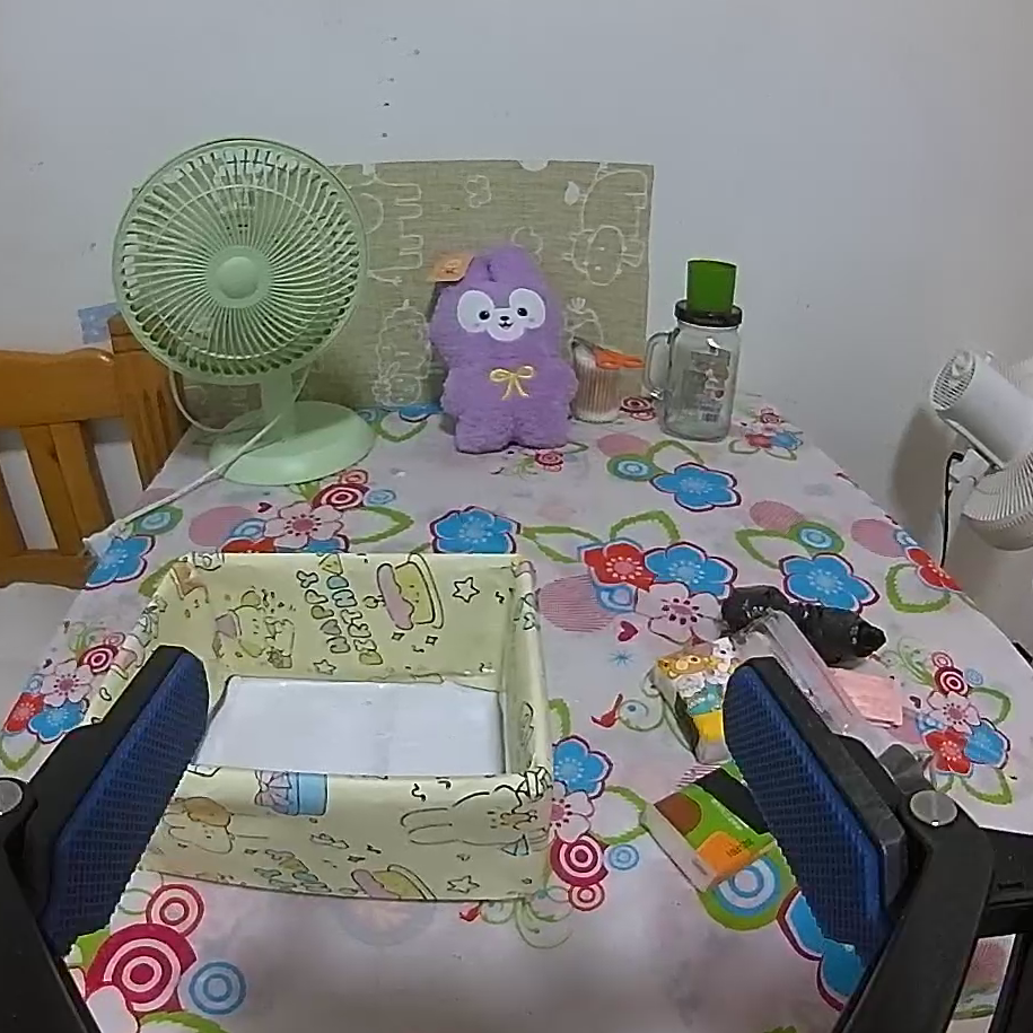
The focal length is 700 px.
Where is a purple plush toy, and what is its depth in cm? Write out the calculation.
Position in the image: (507, 369)
Edge pixels: (445, 360), (562, 341)
Size in pixels = √((562 - 445)² + (360 - 341)²) = 119 px
True size ≈ 12.3 cm
Distance = focal length × true size / size in pixels = 700 × 12.3 / 119 = 72.4 cm
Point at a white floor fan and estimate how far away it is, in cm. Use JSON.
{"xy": [1021, 454], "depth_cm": 70.0}
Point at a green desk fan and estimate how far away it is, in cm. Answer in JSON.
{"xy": [242, 307], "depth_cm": 53.4}
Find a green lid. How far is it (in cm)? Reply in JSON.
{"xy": [711, 286], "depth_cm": 65.7}
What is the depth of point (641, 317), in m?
0.806
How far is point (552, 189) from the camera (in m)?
0.734
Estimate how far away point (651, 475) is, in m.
0.651
